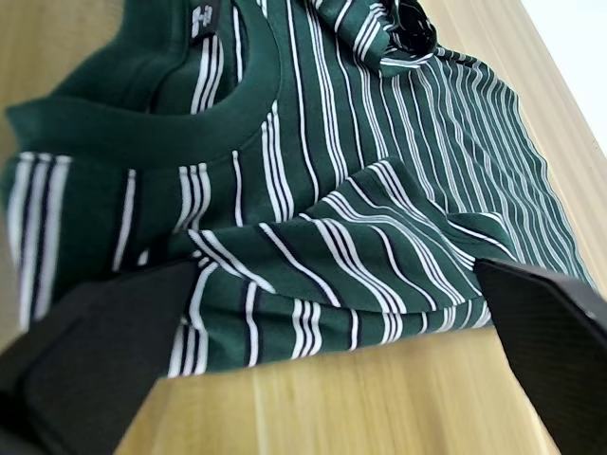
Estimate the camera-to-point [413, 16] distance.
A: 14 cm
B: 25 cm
B: 25 cm
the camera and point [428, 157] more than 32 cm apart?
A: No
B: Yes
A: No
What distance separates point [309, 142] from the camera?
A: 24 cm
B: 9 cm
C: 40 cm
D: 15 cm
D: 15 cm
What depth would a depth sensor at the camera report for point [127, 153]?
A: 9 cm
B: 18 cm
A: 9 cm
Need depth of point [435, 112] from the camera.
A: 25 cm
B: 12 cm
A: 25 cm
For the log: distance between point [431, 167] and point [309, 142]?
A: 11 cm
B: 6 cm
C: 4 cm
A: 11 cm
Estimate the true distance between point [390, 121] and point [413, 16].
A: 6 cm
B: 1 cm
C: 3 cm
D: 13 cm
D: 13 cm
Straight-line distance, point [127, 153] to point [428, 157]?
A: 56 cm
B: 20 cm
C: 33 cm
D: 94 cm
B: 20 cm
